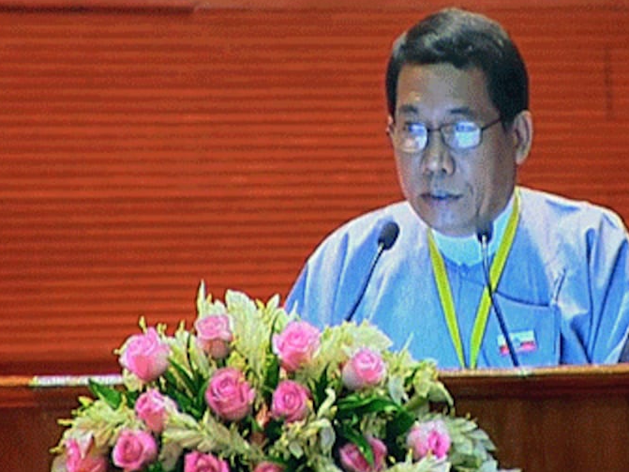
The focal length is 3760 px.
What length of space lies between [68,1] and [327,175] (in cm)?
67

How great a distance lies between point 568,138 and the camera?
811 cm

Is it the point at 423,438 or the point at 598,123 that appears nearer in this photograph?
the point at 423,438

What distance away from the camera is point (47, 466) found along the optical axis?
5974 mm

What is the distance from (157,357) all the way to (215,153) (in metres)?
2.54

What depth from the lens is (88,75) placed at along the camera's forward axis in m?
8.11

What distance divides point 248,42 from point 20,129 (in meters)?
0.53

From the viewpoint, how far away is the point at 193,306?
820 cm

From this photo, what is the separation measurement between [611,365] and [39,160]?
7.67 feet

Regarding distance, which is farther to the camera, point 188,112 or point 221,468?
point 188,112

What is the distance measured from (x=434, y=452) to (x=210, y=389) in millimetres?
367

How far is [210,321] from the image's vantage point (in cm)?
566

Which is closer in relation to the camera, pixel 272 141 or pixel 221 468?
pixel 221 468

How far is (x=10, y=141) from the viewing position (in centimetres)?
811

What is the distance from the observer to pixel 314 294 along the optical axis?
294 inches

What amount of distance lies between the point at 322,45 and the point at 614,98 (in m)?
0.65

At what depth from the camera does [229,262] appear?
8124 millimetres

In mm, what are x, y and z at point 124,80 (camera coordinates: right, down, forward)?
(-412, -337, 8125)

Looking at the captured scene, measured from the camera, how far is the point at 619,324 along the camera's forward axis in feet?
23.5

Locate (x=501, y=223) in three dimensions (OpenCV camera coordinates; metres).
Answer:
(0.37, -0.02, 7.42)

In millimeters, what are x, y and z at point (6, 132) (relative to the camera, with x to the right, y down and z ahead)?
(-665, -222, 8101)
